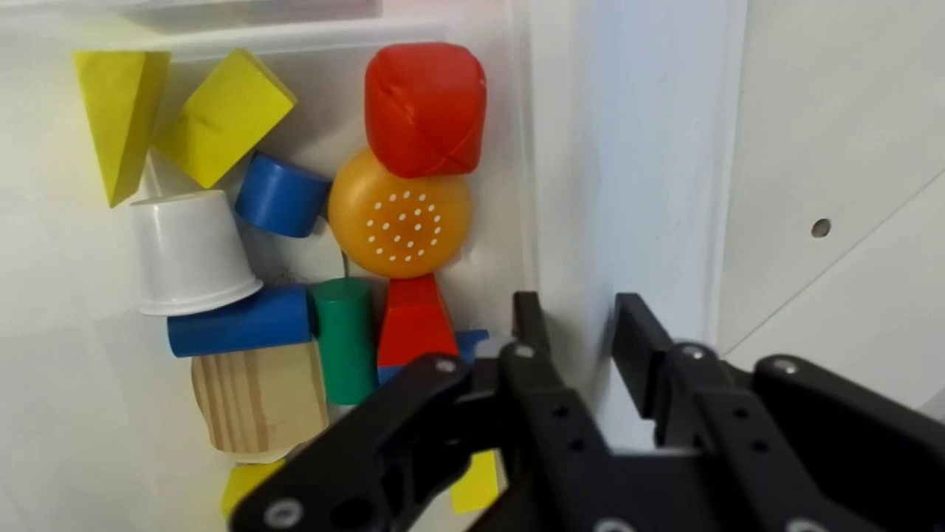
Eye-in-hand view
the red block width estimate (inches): 2.0
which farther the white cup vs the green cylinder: green cylinder
